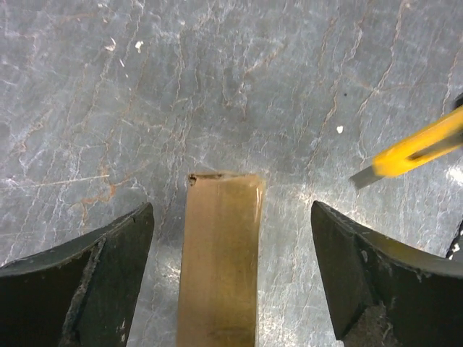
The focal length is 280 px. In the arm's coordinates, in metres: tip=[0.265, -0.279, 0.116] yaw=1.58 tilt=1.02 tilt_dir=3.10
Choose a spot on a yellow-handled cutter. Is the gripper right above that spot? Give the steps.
Yellow-handled cutter: pixel (443, 136)
Going straight down, the gripper lands at: (231, 211)
Offset right in the image ≈ 0.092 m
Offset up in the image ≈ 0.031 m
Image right, in the arm's axes = (cos(yaw), sin(yaw)) = (cos(1.58), sin(1.58)) = (-0.009, 1.000)
Image up, in the arm's axes = (-sin(yaw), cos(yaw)) = (-1.000, -0.009)
Move = offset right × image right + offset up × image up = 0.092 × (-0.009, 1.000) + 0.031 × (-1.000, -0.009) = (-0.032, 0.092) m
Target = tip + move = (0.265, -0.279) + (-0.032, 0.092) = (0.233, -0.187) m
Length of the move = √((-0.032)² + 0.092²) = 0.097 m
Lined up (within 0.02 m)? 0.097 ≥ 0.02, so no
